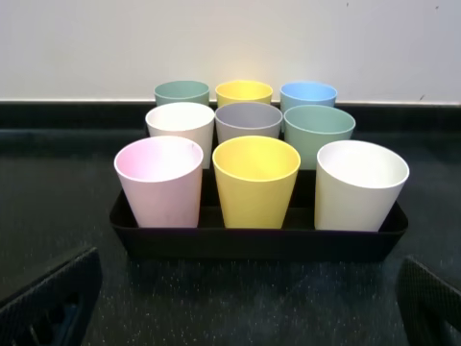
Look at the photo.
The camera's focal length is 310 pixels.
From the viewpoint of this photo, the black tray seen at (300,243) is 263 mm away.
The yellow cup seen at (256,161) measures 63 mm across.
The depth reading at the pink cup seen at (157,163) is 288 mm.
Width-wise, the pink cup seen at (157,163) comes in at 66 mm.
